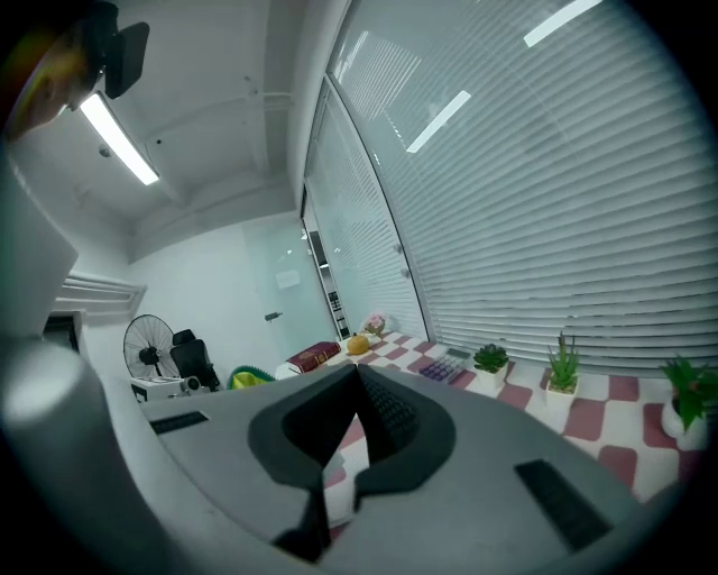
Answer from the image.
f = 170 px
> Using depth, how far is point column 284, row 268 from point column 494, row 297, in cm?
237.9 centimeters.
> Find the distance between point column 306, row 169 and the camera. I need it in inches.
57.6 inches.
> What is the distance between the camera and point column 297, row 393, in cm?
7.1 centimeters.
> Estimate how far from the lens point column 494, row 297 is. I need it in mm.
362 millimeters.
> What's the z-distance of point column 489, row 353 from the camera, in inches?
11.2 inches.
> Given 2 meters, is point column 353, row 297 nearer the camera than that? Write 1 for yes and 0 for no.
1
